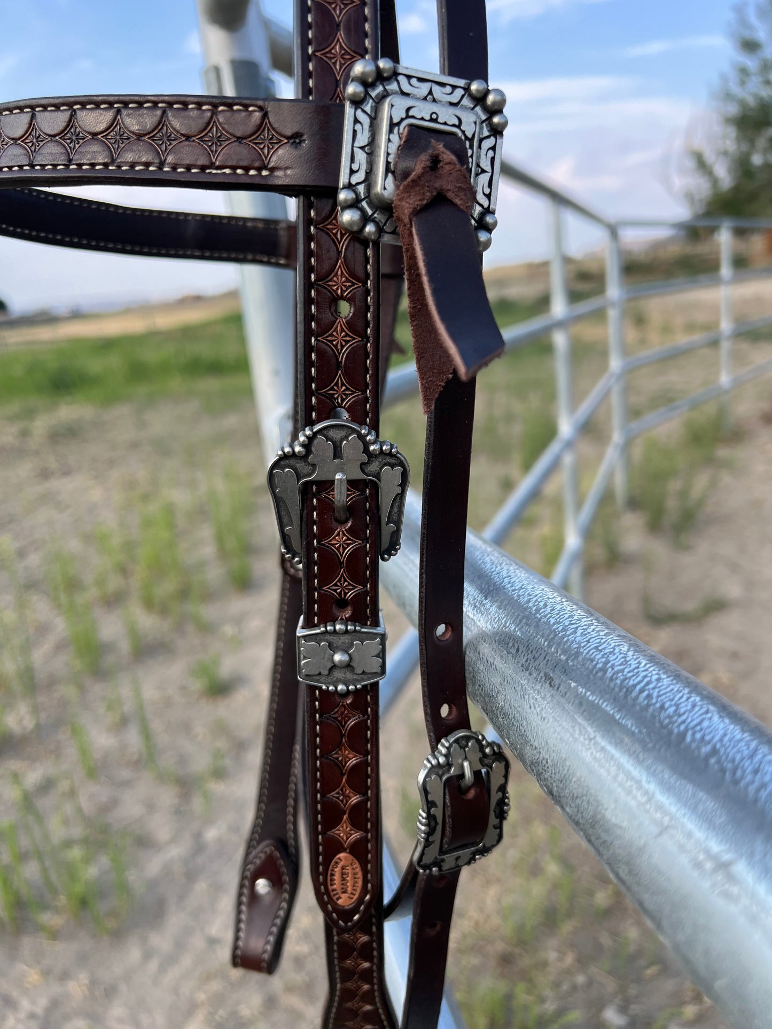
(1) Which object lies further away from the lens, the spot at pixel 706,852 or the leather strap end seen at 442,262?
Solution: the leather strap end seen at 442,262
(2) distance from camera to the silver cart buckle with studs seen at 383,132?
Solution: 27.4 cm
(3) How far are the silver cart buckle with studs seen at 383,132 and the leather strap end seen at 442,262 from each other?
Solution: 4.8 cm
